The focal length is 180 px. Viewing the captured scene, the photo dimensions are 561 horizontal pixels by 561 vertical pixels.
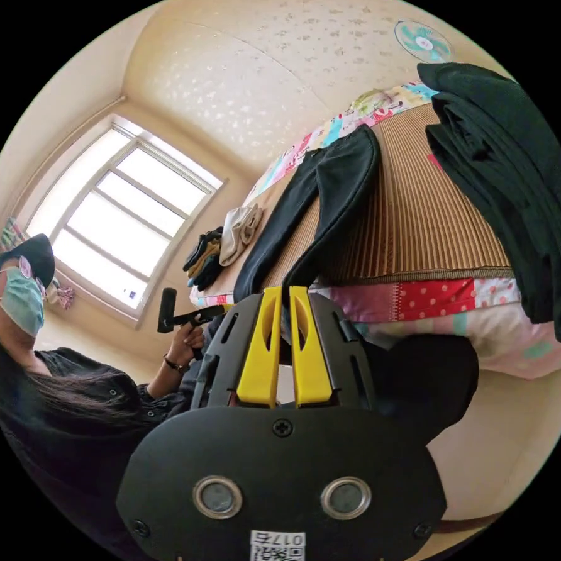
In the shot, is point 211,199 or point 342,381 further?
point 211,199

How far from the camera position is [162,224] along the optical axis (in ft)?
5.122

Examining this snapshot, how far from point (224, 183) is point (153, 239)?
0.982 meters

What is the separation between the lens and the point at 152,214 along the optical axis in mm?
1501

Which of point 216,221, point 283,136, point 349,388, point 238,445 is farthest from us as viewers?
point 216,221

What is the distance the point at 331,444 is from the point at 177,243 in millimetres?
1929

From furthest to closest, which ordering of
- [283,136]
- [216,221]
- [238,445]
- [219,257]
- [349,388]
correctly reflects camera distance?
[216,221] > [283,136] > [219,257] > [349,388] > [238,445]

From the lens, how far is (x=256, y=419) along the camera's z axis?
4.3cm

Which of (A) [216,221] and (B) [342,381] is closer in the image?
(B) [342,381]

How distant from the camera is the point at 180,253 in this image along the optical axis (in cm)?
159.8

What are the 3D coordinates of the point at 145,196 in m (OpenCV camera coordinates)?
(-1.435, -0.916, 1.450)

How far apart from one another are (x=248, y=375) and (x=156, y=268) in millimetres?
1866

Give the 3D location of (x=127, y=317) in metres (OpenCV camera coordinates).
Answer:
(-1.371, 0.309, 1.211)

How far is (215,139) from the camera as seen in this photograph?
1512mm

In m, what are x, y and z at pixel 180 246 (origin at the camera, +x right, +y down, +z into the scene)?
(-1.001, -0.354, 1.602)

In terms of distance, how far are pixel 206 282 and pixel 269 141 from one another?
57.50 inches

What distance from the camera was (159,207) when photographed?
5.061 feet

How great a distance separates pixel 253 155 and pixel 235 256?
148.2 cm

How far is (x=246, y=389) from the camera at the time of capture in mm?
58

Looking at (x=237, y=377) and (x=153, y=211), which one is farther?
(x=153, y=211)

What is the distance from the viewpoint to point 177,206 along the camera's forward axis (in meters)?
1.653

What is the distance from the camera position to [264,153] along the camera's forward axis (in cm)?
153.4

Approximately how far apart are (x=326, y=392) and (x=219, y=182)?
7.252 ft
